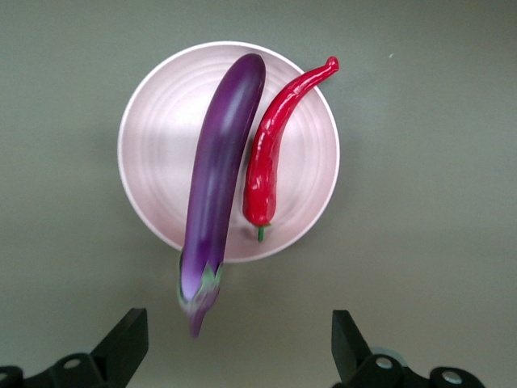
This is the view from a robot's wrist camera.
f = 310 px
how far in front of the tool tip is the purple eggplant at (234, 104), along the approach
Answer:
Roughly 0.095 metres
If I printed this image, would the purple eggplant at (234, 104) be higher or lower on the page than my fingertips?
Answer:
Higher
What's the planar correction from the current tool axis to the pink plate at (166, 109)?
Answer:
Left by 0.075 metres / up by 0.130 metres
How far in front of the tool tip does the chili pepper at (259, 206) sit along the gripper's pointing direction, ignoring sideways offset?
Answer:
Roughly 0.135 metres
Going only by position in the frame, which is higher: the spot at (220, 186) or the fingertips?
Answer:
The spot at (220, 186)
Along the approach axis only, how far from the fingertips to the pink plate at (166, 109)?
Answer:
Roughly 0.127 metres
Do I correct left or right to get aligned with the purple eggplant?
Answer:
Left
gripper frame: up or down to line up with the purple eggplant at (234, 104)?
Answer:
Up
